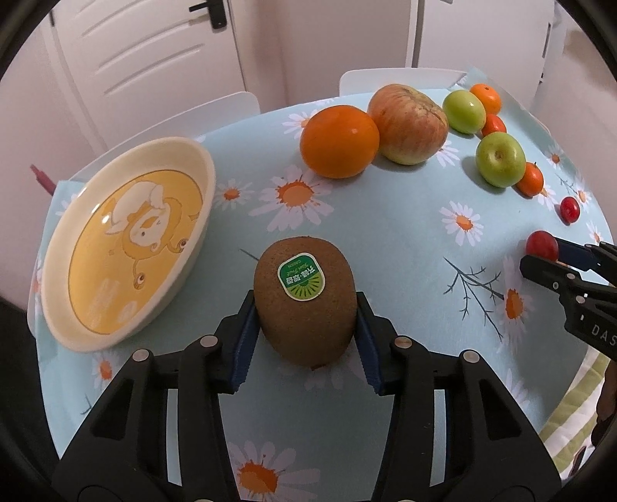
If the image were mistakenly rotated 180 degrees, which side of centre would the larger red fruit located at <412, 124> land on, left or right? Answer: Left.
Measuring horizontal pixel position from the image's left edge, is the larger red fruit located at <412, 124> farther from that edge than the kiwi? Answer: Yes.
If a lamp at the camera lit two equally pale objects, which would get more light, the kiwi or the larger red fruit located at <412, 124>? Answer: The kiwi.
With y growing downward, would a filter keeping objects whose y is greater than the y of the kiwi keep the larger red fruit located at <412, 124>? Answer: No.
